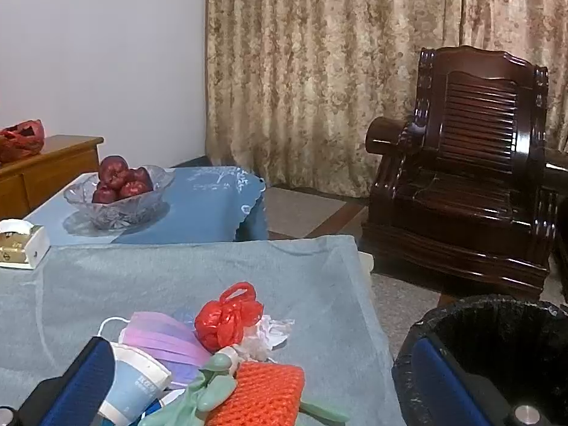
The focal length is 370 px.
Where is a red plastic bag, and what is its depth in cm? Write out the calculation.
Location: (220, 323)
Opposite edges: (199, 339), (256, 300)
Size in pixels = √((256 − 199)² + (339 − 300)²) = 69 px
Actual size ≈ 8.1 cm
Depth = focal length × actual size / size in pixels = 370 × 8.1 / 69 = 43.4 cm
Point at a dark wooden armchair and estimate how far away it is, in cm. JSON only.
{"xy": [468, 184], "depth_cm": 148.5}
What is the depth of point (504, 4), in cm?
134.0
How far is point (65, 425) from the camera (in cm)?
7.4
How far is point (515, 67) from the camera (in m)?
1.372
